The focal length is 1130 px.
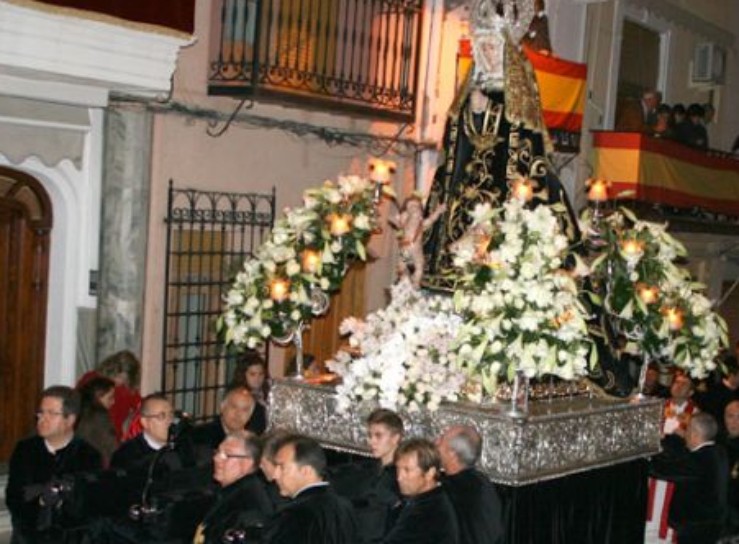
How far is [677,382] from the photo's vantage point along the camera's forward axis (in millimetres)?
10261

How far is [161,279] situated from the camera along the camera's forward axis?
1083 centimetres

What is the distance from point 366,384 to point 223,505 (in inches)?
62.2

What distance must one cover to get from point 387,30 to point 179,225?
3.54m

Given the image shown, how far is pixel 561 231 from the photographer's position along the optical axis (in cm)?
756

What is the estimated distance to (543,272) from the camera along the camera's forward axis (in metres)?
6.37

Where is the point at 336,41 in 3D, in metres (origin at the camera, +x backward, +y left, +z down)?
(-12.28, 0.35, -2.49)

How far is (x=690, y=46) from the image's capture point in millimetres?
19259

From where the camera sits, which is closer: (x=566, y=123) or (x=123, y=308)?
(x=123, y=308)

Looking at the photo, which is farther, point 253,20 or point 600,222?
point 253,20

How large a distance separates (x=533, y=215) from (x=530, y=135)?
1382mm

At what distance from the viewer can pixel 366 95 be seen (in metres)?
12.5

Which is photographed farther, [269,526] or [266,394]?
[266,394]

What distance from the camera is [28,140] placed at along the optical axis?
31.4 feet

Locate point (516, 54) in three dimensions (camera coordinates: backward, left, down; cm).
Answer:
(-766, -100, -148)

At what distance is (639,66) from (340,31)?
23.2 feet

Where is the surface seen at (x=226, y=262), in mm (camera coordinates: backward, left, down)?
(-11609, 1447, -92)

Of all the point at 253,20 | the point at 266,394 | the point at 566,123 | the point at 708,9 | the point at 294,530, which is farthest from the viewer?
the point at 708,9

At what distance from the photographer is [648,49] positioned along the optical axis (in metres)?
18.2

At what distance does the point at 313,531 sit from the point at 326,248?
98.5 inches

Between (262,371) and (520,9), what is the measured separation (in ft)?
11.8

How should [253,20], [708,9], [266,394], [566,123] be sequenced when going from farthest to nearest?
1. [708,9]
2. [566,123]
3. [253,20]
4. [266,394]

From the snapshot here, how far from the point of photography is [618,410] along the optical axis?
24.6ft
